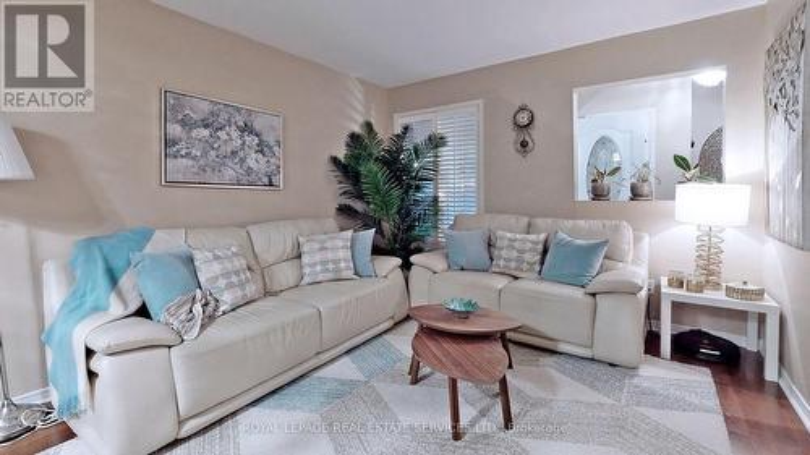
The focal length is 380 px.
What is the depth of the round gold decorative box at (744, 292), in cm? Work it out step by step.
Edge pixels: (723, 288), (765, 294)
True size ≈ 26.7 cm
Apparent size = √((765 - 723)² + (294 - 288)²) = 42 px
Depth = focal length × true size / apparent size = 380 × 26.7 / 42 = 241.6 cm
